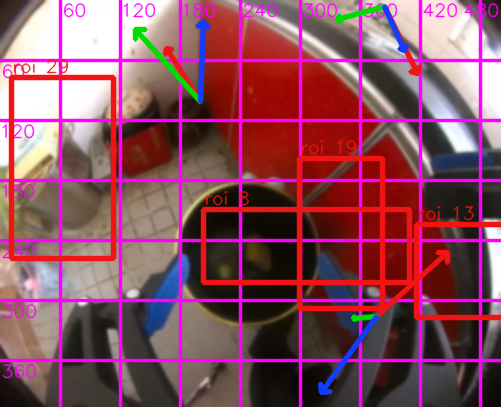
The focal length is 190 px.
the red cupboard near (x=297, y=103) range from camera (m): 0.311
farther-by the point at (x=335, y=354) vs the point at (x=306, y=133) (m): 0.317
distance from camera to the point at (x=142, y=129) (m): 0.615
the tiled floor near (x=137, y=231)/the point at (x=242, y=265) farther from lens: tiled floor near (x=137, y=231)
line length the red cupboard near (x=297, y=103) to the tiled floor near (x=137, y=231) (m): 0.785
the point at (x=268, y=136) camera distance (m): 0.465
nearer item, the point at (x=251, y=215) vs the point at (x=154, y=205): point at (x=251, y=215)
